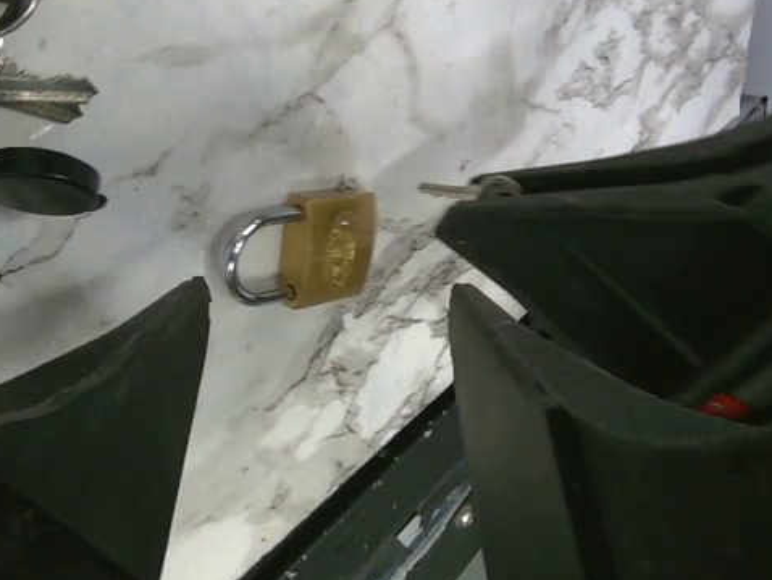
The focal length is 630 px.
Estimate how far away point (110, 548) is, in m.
0.087
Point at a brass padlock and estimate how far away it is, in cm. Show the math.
Pixel: (328, 223)
Edge pixels: (298, 194), (298, 307)
Size in pixels = 307 - 194 = 113 px
Physical size ~ 3.6 cm
Depth = focal length * physical size / size in pixels = 630 * 3.6 / 113 = 20.1 cm
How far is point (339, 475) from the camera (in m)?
0.258
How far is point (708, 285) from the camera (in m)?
0.154
